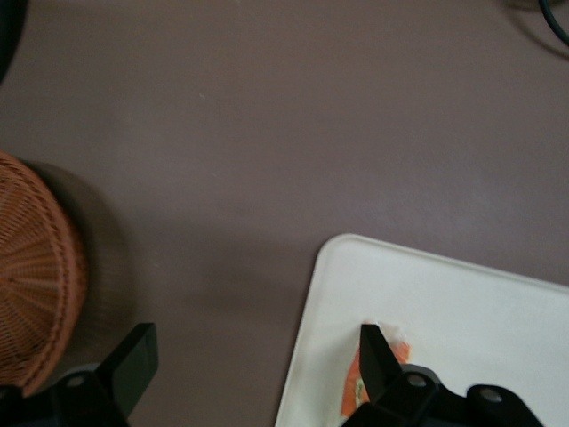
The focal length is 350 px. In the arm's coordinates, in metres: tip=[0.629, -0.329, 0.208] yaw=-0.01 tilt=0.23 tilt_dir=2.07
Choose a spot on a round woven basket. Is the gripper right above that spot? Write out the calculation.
Round woven basket: at (42, 258)
Where the gripper would land: (296, 273)
Error right in the image ≈ -0.285 m
Error up in the image ≈ 0.017 m
Image right, in the arm's axes = (cos(yaw), sin(yaw)) = (cos(-0.01), sin(-0.01)) = (1.000, -0.010)
Image up, in the arm's axes = (-sin(yaw), cos(yaw)) = (0.010, 1.000)
Move = error right × image right + error up × image up = -0.285 × (1.000, -0.010) + 0.017 × (0.010, 1.000) = (-0.285, 0.020) m
New position = tip + move = (0.629, -0.329) + (-0.285, 0.020) = (0.344, -0.309) m
Distance to move = √((-0.285)² + 0.020²) = 0.286 m
Lined up (within 0.02 m)? 0.286 ≥ 0.02, so no
